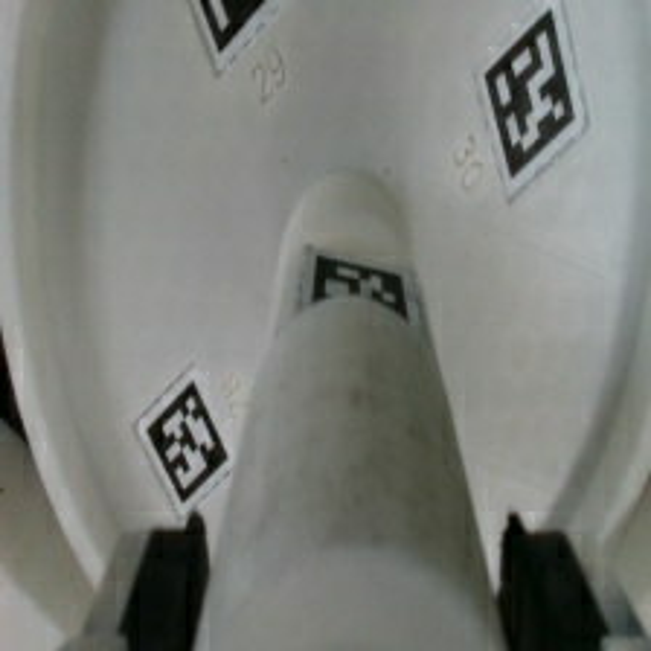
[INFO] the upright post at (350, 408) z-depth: 6.4 cm
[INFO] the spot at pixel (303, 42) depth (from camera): 13.2 cm
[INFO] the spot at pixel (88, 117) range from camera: 13.7 cm
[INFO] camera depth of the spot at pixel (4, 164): 12.8 cm
